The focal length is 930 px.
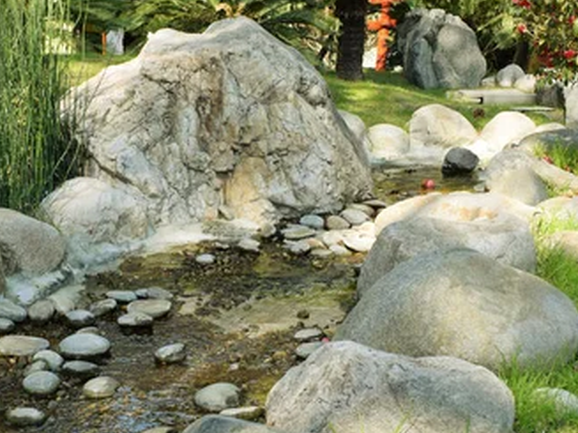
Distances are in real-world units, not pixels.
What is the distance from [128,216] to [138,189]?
37 centimetres

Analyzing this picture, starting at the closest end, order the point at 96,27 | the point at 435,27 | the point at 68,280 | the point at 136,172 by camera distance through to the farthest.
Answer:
the point at 68,280 → the point at 136,172 → the point at 96,27 → the point at 435,27

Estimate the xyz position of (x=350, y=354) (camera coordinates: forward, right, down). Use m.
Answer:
(2.95, 0.19, 0.43)

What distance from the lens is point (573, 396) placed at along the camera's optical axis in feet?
10.4

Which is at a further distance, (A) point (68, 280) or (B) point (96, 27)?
(B) point (96, 27)

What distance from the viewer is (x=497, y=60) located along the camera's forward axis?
1863 cm

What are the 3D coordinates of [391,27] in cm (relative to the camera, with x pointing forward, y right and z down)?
(1876, 202, -376)

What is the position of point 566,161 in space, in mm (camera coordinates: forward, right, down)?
(7588, 2178, -432)

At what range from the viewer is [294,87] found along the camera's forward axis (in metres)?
6.94

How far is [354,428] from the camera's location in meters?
2.79

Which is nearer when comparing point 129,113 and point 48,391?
point 48,391

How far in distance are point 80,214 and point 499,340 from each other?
2.94 m

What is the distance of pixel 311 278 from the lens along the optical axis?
524cm

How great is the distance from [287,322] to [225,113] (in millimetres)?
2591

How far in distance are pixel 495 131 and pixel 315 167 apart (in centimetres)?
388

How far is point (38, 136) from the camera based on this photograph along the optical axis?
5.39 metres

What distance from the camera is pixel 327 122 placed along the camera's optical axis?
279 inches

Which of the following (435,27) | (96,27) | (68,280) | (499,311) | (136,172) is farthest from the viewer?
(435,27)

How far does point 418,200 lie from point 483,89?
31.9 feet

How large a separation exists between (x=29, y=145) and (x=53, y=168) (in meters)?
0.32

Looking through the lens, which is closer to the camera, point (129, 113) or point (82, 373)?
point (82, 373)

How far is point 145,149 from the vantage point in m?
6.30

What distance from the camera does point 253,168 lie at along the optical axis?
6.77 m
